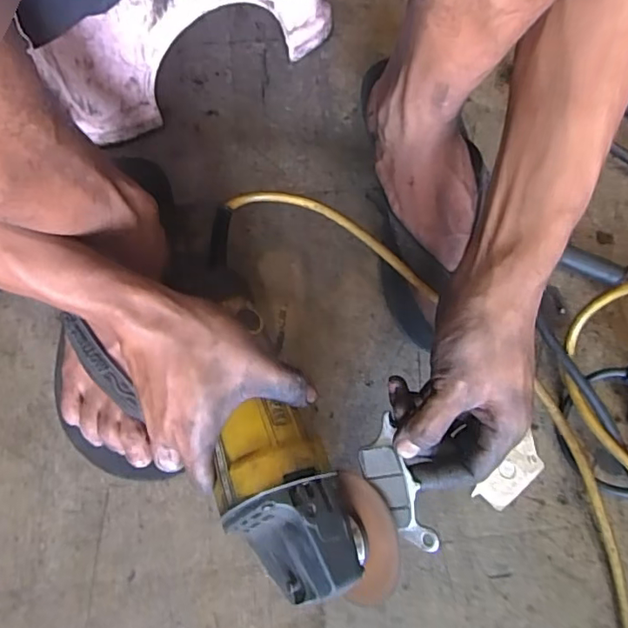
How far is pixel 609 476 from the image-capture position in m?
0.405

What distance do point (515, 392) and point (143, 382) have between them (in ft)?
0.703

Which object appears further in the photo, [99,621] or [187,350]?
[99,621]

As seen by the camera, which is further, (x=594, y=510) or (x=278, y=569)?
(x=594, y=510)

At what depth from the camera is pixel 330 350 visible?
439 mm

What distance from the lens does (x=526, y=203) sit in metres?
0.293

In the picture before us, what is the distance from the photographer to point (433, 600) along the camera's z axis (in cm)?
37.2

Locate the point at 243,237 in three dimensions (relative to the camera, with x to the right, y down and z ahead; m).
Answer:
(-0.063, -0.068, 0.475)

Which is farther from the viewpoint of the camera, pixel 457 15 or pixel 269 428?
pixel 269 428

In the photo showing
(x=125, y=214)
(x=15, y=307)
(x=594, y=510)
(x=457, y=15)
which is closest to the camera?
(x=457, y=15)

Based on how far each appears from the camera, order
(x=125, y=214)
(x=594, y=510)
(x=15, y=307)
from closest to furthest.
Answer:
(x=125, y=214) → (x=594, y=510) → (x=15, y=307)

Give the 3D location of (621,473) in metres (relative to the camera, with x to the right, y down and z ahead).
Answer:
(0.231, 0.120, 0.401)

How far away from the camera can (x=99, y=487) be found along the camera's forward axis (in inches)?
15.55

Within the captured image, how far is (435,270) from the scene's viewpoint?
411mm

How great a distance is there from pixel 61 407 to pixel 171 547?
127 mm

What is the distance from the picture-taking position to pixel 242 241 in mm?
474

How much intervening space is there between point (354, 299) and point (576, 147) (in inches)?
8.47

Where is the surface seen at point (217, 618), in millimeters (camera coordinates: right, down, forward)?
(-66, 208, 365)

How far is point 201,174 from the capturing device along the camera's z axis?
1.624 ft

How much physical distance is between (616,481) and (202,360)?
32.1 cm

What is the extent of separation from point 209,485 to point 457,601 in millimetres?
192

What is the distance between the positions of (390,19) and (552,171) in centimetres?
37.7

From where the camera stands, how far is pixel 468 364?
0.947ft
